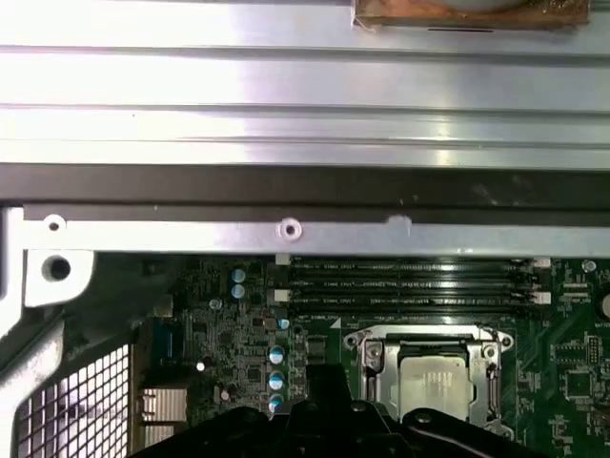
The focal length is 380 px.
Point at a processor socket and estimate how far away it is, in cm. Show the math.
Position in the image: (443, 367)
Edges: (360, 377), (499, 380)
Span in the image = √((499 − 360)² + (380 − 377)²) = 139 px
True span ≈ 8.2 cm
Distance from the camera = focal length × true span ÷ span in the image = 380 × 8.2 ÷ 139 = 22.4 cm
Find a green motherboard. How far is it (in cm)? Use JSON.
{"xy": [251, 320], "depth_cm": 22.7}
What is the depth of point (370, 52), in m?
0.26
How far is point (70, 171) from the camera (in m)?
0.08
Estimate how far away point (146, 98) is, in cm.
25.3
